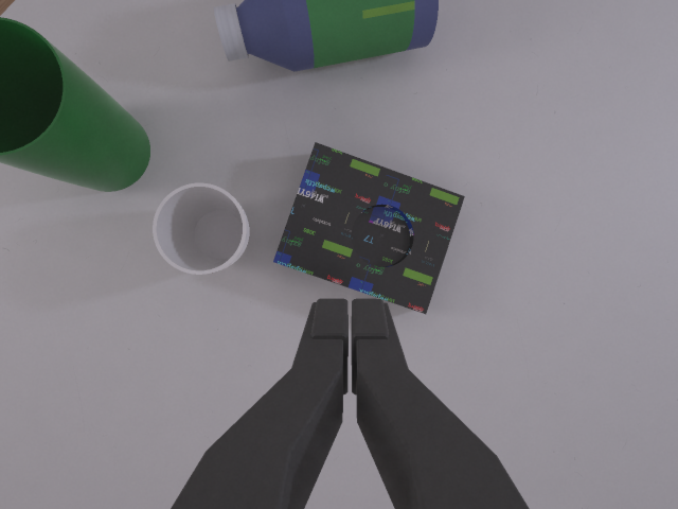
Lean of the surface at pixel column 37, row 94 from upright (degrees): 2
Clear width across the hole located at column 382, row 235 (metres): 0.041
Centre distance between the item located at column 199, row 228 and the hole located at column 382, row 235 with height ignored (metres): 0.110
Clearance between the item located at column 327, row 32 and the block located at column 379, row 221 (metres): 0.049
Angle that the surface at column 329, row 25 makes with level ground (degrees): 43
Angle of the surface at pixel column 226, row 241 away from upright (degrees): 90
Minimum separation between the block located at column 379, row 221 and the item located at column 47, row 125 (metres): 0.104
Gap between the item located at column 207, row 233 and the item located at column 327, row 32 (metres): 0.085
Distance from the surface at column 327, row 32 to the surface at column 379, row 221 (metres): 0.118
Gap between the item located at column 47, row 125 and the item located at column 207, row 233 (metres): 0.039
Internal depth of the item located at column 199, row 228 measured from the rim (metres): 0.045
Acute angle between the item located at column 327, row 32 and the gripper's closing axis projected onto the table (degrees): 13
